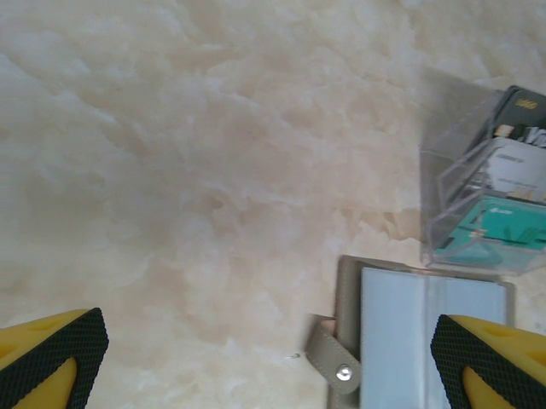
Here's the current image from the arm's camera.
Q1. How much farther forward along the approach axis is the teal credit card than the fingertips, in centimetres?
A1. Something like 13.4 cm.

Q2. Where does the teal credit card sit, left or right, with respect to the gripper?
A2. Right, that's it.

